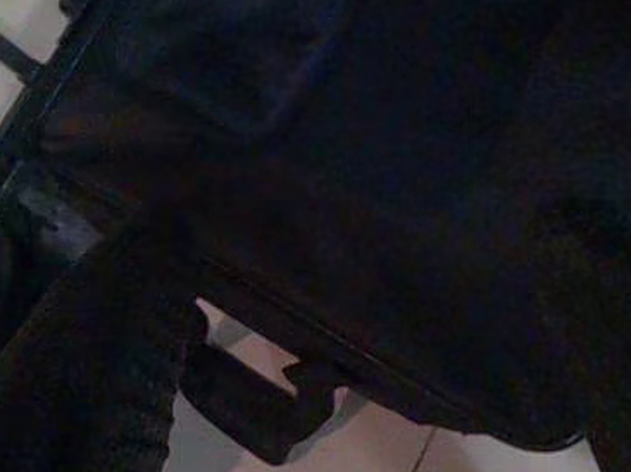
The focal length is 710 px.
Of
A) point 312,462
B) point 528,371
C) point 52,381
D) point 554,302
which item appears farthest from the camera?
point 312,462

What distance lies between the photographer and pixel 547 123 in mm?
418

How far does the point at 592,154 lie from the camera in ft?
1.336

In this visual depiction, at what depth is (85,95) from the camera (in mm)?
528

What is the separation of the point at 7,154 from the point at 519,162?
20.76 inches

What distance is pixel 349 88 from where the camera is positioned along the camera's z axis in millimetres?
464

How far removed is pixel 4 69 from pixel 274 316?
0.466 meters

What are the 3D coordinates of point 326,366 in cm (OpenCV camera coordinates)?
(0.7, 8.0, 44.5)

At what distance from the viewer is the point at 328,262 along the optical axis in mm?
437

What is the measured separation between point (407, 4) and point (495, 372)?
0.805 ft

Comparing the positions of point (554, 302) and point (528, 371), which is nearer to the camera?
point (554, 302)

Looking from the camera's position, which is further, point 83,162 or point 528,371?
point 83,162

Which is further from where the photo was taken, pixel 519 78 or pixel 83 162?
pixel 83 162

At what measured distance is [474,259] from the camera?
0.412 meters

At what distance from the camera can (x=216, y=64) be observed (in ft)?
1.636

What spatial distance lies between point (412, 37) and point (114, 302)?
0.413 meters

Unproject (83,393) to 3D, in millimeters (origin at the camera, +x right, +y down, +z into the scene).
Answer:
(-23, 15, 70)

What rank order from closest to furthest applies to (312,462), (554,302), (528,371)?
(554,302) < (528,371) < (312,462)

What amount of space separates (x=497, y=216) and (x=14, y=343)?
0.367m

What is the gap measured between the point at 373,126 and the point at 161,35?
7.28 inches

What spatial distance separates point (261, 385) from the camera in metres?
0.664

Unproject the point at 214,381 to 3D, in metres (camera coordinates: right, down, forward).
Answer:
(-0.093, 0.133, 0.657)

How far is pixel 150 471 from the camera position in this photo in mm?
79
